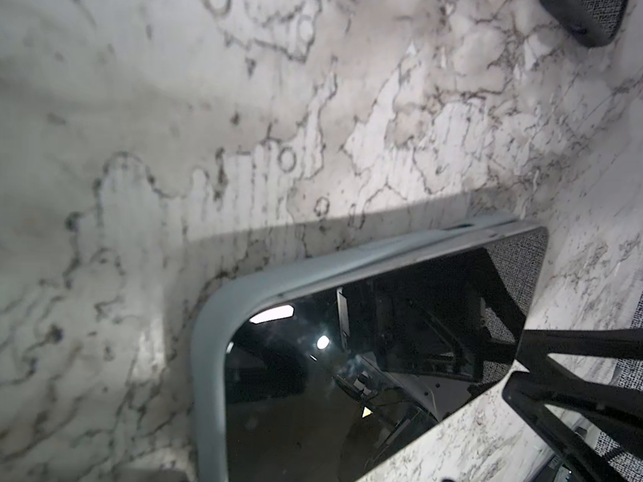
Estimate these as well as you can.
The depth of the spot at pixel (x=335, y=454) is 10.6 centimeters.
Relative to the camera, the spot at pixel (x=134, y=398) sits at a depth of 7.5 centimeters.
The distance separating the spot at pixel (x=493, y=142) and the spot at pixel (x=586, y=315) is roughly 26.7 centimeters.
The camera is separated from the spot at pixel (x=267, y=193) by 8.8 centimeters.
The spot at pixel (x=145, y=278) has a depth from the camera of 7.3 centimeters.
Straight-line distance, the spot at pixel (x=134, y=398) to the spot at pixel (x=145, y=278): 2.4 centimeters.
